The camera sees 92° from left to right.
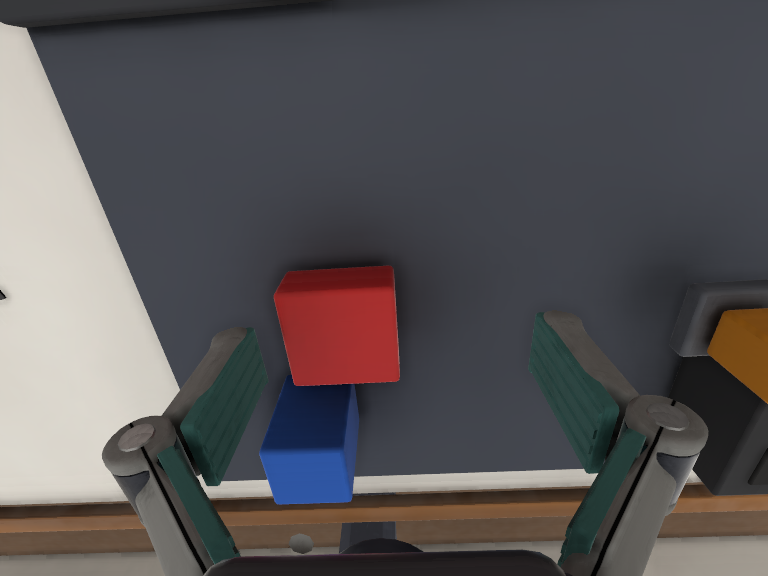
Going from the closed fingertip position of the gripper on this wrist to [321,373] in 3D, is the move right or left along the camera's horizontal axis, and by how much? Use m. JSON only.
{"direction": "left", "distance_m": 0.030}

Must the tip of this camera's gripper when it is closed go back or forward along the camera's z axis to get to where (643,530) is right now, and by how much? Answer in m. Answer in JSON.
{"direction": "back", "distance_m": 0.064}

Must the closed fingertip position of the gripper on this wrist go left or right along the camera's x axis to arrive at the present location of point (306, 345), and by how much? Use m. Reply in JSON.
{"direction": "left", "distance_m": 0.035}

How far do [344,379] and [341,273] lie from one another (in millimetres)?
45

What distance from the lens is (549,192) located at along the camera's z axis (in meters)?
0.154

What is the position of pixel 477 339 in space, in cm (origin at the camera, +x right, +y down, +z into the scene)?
(4.7, 2.6, 18.8)

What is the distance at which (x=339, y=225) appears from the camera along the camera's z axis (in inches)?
6.34

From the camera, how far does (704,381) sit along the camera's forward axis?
0.582 feet

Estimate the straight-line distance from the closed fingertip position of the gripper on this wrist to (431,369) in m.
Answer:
0.070

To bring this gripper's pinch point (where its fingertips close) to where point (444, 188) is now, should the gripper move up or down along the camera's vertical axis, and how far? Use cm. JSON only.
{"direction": "up", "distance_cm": 6.2}

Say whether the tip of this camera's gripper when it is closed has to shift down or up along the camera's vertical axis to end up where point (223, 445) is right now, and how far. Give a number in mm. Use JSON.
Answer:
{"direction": "down", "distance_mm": 23}

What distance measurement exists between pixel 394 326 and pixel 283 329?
0.044 metres

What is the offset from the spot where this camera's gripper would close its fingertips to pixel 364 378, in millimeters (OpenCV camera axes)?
(-12, 17, 23)

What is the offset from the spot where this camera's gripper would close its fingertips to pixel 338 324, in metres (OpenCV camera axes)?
(-0.022, -0.007, 0.011)

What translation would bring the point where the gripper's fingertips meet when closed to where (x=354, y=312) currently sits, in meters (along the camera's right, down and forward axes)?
(-0.015, -0.012, 0.008)

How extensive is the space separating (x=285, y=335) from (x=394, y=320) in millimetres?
44

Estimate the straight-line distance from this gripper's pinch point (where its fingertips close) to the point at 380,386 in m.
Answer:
0.076

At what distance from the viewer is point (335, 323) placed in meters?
0.145

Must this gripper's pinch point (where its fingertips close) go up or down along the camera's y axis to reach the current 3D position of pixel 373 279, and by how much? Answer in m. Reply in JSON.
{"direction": "up", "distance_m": 0.024}

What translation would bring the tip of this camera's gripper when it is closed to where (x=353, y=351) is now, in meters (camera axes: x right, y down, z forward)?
(-0.016, 0.005, 0.017)
